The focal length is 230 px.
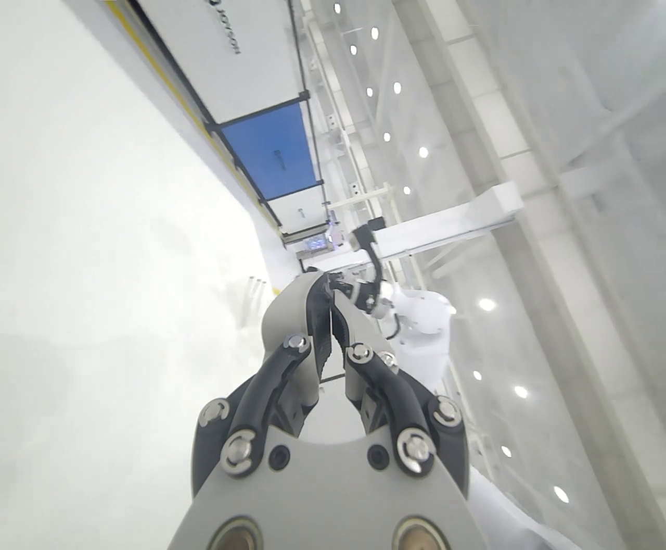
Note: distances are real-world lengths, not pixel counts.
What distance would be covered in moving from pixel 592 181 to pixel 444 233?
1291 mm

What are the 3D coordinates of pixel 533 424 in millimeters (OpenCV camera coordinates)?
(2817, 1975, 3116)

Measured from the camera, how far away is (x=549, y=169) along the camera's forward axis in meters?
2.47

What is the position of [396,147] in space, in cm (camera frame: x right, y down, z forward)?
(135.4, -244.0, 432.2)

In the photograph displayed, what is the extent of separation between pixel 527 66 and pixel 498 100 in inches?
12.62

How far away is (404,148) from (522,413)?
4419 millimetres

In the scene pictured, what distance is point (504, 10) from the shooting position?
8.109 feet

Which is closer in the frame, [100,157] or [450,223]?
[100,157]

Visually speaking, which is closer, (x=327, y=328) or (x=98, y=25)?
(x=327, y=328)

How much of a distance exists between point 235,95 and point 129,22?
0.56m

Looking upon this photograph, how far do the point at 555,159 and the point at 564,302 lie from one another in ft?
4.84

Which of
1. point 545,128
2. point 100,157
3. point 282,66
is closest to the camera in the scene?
point 100,157

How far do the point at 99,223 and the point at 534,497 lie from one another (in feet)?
18.55

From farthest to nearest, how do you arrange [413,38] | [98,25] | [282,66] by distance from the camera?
[413,38] > [282,66] > [98,25]

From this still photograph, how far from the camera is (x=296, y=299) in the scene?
10.6 centimetres

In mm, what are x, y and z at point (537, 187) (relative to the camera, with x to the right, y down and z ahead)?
(2281, -971, 2482)

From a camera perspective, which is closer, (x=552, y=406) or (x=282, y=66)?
(x=282, y=66)

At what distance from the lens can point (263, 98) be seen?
1.59m

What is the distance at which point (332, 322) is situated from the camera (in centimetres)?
11.6

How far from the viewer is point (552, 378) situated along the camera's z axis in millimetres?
2715

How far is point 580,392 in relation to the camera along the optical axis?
2.48 meters

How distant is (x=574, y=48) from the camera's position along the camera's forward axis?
206.3 cm

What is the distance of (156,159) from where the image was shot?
1.066 feet
